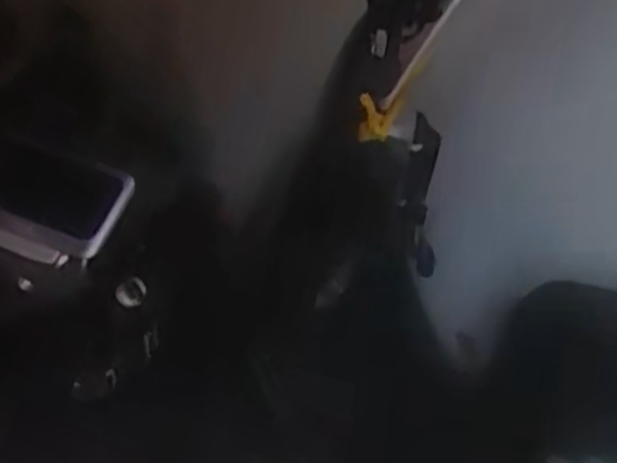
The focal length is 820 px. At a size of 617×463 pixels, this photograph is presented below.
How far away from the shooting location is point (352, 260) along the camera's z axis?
4.752ft

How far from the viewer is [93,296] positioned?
1.102 m

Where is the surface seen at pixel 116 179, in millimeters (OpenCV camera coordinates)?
(-209, -57, 896)

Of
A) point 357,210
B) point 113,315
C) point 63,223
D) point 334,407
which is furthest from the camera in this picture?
point 334,407

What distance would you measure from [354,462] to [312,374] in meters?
0.179

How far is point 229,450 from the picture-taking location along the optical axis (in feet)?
5.332

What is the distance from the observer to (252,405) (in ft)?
5.398

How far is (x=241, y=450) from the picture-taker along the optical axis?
1620mm

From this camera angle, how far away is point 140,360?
1131 mm

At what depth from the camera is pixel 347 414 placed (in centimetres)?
152.9

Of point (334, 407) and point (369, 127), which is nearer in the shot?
point (369, 127)

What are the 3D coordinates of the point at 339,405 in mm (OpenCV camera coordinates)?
(59, 327, 1533)

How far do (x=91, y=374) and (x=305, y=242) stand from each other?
698 mm

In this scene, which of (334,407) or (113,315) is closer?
(113,315)

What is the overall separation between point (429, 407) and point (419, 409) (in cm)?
2.0

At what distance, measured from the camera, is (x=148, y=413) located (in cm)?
112.8

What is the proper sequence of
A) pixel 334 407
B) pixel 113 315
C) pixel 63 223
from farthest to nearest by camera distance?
pixel 334 407 > pixel 113 315 > pixel 63 223

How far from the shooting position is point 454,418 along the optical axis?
141.2 cm

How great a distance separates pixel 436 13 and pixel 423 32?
131 millimetres

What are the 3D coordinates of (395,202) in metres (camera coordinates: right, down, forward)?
(0.147, -0.049, 1.380)

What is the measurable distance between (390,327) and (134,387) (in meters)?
0.518

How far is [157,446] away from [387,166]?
531mm

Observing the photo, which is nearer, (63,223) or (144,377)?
(63,223)
